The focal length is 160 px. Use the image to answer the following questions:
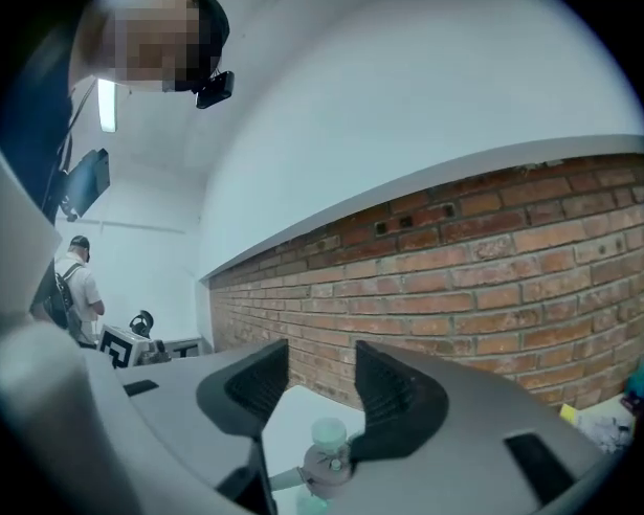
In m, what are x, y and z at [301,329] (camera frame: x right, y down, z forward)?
(-0.091, 0.309, 0.638)

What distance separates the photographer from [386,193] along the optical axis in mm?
357

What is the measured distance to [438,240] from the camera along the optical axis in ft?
1.15

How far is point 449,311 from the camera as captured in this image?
1.024 ft

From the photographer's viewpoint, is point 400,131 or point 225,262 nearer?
point 400,131

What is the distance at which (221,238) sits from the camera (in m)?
1.07

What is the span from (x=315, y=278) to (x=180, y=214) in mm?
2444

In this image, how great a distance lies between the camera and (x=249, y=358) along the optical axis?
0.07 meters

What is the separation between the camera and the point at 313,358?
576 mm

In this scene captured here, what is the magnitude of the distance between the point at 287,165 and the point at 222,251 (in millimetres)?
797

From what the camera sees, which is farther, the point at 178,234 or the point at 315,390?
the point at 178,234

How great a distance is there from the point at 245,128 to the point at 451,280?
5.770 ft

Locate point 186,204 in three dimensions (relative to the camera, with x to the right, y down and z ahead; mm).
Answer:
(-2012, -814, 1887)

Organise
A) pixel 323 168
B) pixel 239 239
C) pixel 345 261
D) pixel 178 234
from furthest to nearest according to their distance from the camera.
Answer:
pixel 178 234 > pixel 239 239 > pixel 345 261 > pixel 323 168

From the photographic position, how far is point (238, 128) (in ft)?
4.32

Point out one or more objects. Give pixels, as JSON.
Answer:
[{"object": "person", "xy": [74, 282]}]

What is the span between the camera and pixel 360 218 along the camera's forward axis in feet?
1.65

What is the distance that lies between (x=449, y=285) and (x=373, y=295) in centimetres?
21.3
